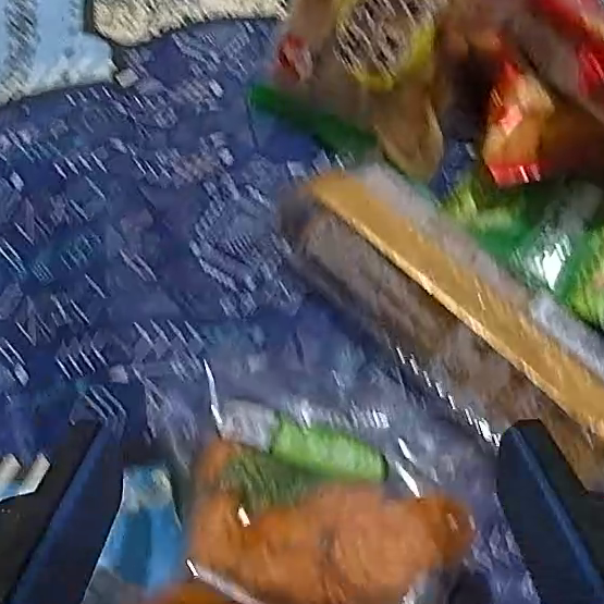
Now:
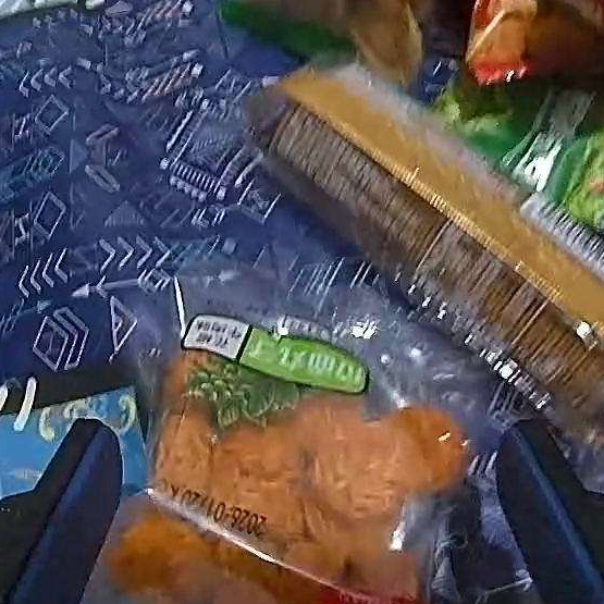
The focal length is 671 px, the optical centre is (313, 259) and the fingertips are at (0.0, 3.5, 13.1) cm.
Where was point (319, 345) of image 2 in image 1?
[343, 438]
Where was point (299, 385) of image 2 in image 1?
[324, 476]
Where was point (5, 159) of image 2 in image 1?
[44, 239]
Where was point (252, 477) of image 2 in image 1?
[278, 554]
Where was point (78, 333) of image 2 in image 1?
[116, 412]
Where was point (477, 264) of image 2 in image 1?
[486, 364]
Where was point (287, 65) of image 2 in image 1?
[314, 154]
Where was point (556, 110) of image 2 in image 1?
[567, 203]
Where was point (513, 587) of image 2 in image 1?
out of view
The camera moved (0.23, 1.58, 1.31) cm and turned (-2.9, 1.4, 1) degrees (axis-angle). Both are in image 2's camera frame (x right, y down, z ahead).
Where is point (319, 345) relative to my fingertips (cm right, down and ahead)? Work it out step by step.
Same point in image 1: (343, 438)
Lens distortion: too large to triangulate
Depth ~ 14.6 cm
Right of the camera = (x - centre x) * depth / focal length = (319 - 313) * 14.6 / 671 = 0.1 cm
Down from the camera = (y - centre y) * depth / focal length = (345 - 259) * 14.6 / 671 = 1.9 cm
Offset = (right, down, depth) - fingertips = (0.1, 1.9, 14.6) - (0.0, 3.5, 13.1) = (0.1, -1.6, 1.5) cm
Between the fingers? no
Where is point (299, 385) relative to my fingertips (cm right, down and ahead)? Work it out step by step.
Same point in image 1: (324, 476)
Lens distortion: too large to triangulate
Depth ~ 13.8 cm
Right of the camera = (x - centre x) * depth / focal length = (299 - 313) * 13.8 / 671 = -0.3 cm
Down from the camera = (y - centre y) * depth / focal length = (385 - 259) * 13.8 / 671 = 2.6 cm
Offset = (right, down, depth) - fingertips = (-0.3, 2.6, 13.8) - (0.0, 3.5, 13.1) = (-0.3, -0.9, 0.7) cm
Between the fingers? maybe
